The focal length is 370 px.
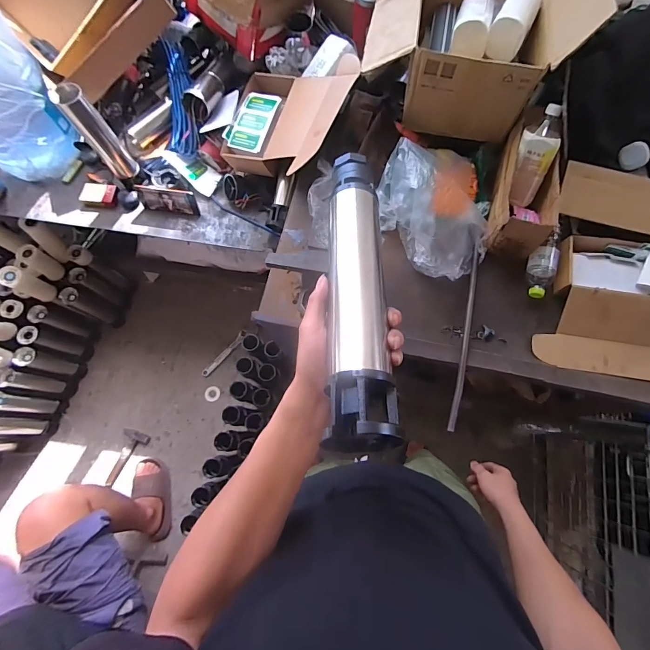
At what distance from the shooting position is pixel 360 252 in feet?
1.317

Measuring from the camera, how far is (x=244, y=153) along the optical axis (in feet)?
3.281

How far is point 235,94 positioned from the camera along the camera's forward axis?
3.519 feet

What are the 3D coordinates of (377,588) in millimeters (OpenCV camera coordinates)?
(45, 214, 303)

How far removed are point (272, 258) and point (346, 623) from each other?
1.810ft

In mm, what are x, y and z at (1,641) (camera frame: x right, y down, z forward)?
(-694, 686, 893)

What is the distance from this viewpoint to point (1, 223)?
1357 mm

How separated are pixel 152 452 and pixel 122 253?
852 mm

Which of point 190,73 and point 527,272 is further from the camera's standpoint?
point 190,73

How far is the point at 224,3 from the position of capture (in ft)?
3.156

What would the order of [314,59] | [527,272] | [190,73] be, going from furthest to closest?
[190,73]
[314,59]
[527,272]

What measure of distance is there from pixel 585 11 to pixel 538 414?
1154 millimetres

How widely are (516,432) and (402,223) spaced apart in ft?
3.566

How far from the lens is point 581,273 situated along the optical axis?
2.513ft

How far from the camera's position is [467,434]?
142.8 cm

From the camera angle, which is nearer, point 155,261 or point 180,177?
point 180,177

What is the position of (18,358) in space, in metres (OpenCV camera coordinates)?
(-1.022, 0.108, 1.351)

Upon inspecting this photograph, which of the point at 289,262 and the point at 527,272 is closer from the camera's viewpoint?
the point at 289,262

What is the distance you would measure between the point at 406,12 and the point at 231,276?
1.166 m

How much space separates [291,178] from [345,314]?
28.91 inches

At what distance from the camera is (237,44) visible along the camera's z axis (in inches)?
40.42

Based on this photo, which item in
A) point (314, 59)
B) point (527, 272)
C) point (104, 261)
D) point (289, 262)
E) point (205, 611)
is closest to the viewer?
point (205, 611)

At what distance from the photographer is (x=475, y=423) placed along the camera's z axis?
1.414 metres
